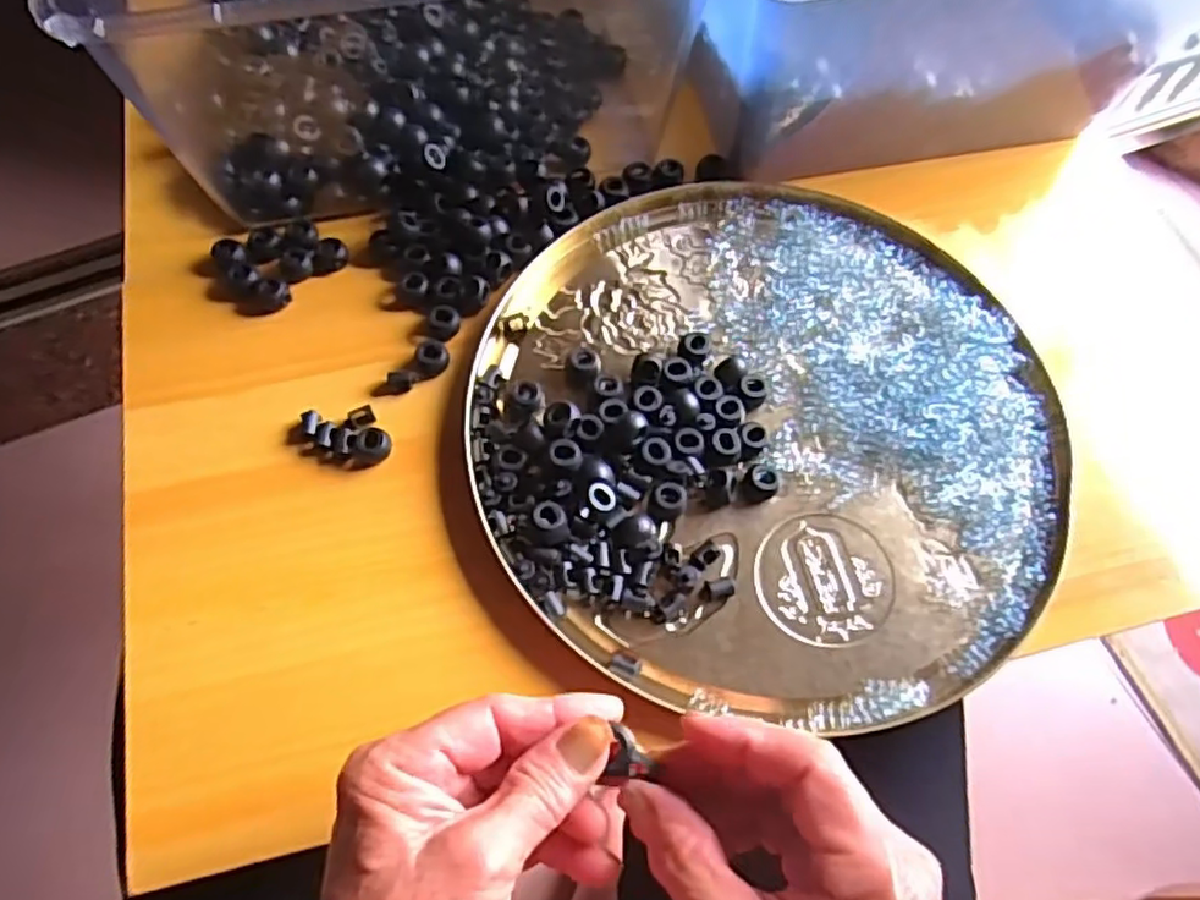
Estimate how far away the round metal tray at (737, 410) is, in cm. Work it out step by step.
Opposite edges: (461, 448), (1070, 448)
Actual size: about 31.0 cm
Apparent size = 1070 - 461 = 609 px
Focal length: about 800 px
Depth = focal length * actual size / apparent size = 800 * 31.0 / 609 = 40.7 cm
